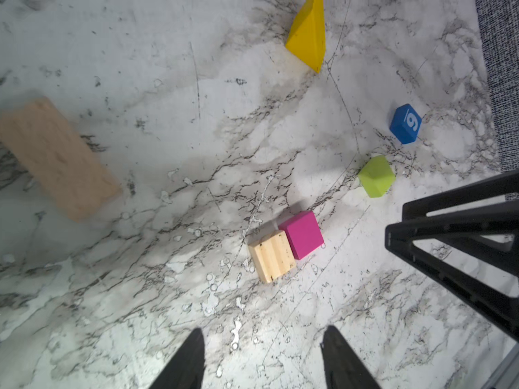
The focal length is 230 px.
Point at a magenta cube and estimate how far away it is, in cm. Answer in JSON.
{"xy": [302, 234], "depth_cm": 19.0}
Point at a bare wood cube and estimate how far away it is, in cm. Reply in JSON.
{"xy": [272, 255], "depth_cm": 17.8}
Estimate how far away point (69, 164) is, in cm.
12.7
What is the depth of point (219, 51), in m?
0.182
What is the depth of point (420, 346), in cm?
27.5
